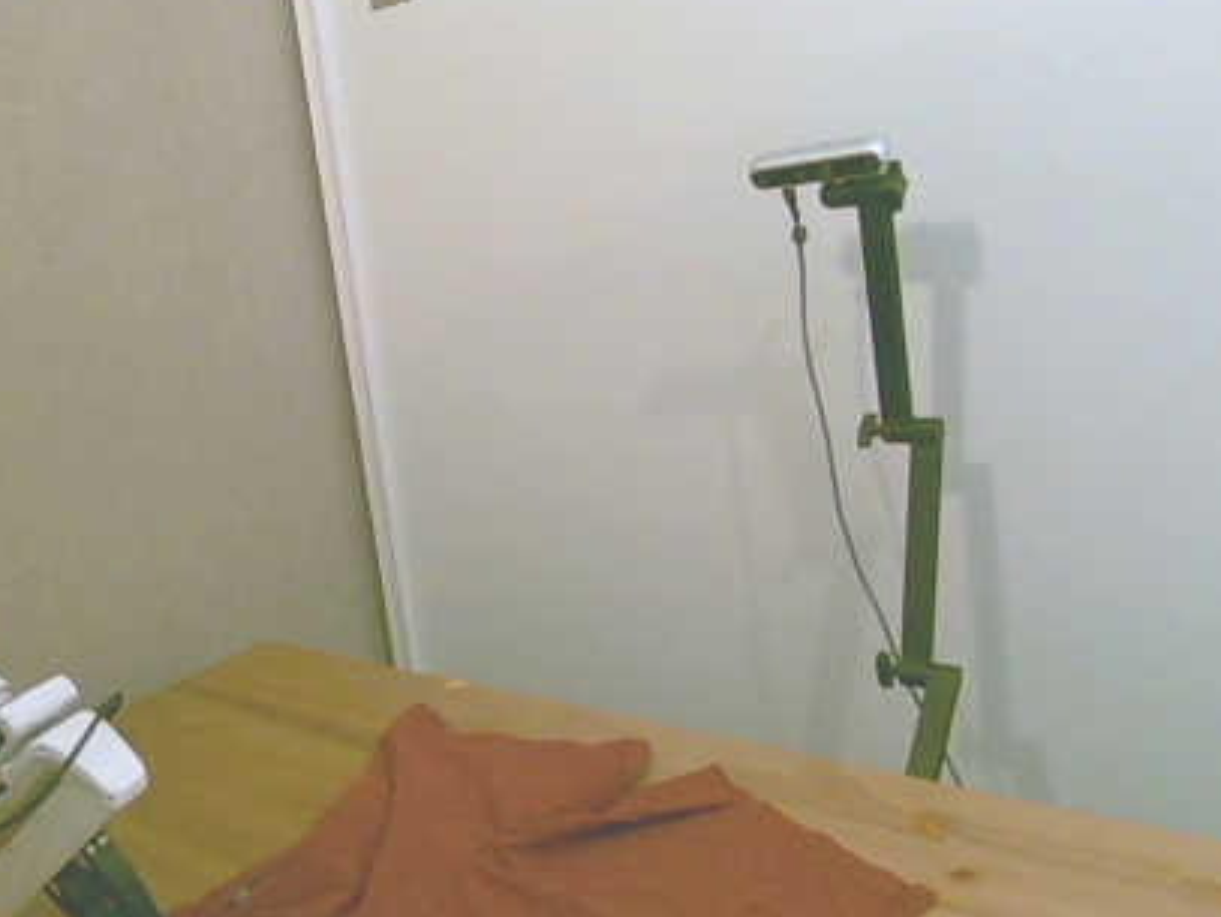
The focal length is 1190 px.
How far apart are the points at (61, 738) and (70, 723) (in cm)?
1.6
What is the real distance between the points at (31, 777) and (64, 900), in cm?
10.0
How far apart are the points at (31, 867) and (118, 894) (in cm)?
7.0
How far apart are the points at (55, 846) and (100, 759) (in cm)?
8.2
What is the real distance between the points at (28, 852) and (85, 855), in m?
0.047
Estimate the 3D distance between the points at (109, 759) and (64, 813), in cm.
5.3
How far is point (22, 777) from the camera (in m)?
0.809
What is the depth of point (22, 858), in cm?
83.8
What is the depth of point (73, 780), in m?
0.789
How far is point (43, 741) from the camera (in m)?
0.781
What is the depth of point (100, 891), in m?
0.823
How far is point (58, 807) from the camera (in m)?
0.804
